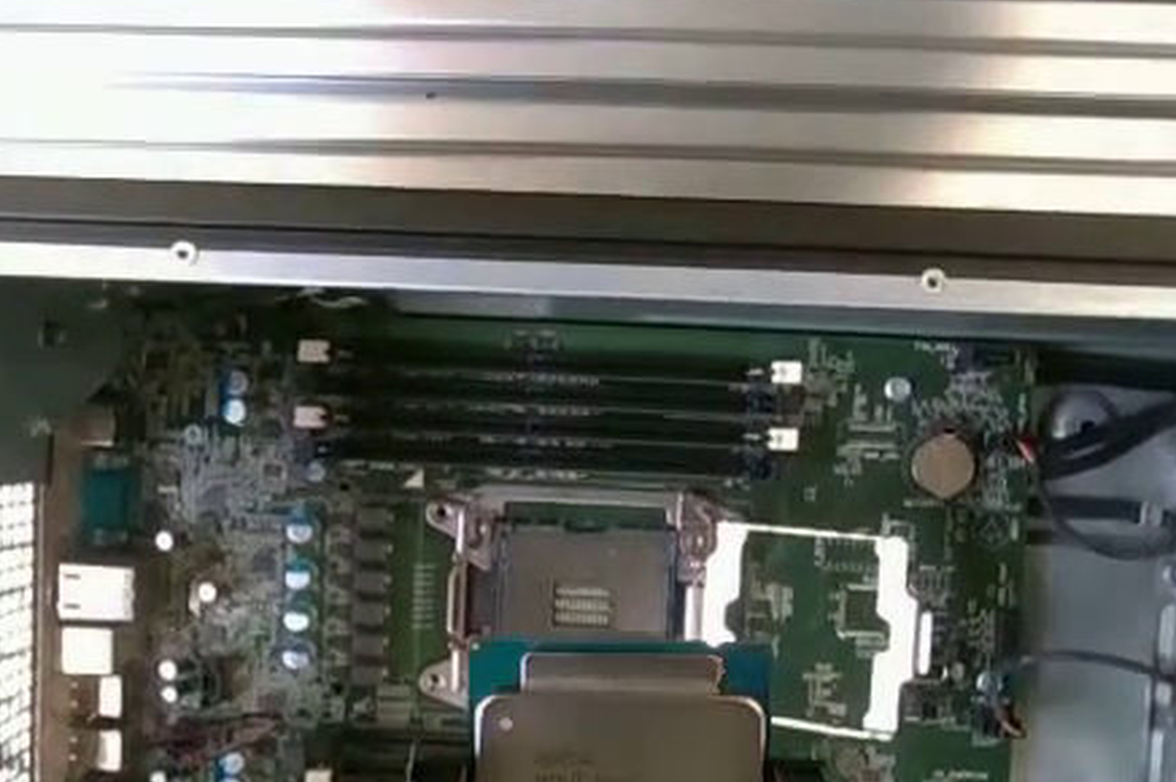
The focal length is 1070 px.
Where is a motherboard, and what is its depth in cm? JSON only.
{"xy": [351, 492], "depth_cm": 35.1}
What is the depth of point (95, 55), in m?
0.194
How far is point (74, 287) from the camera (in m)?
0.266
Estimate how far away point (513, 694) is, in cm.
15.8
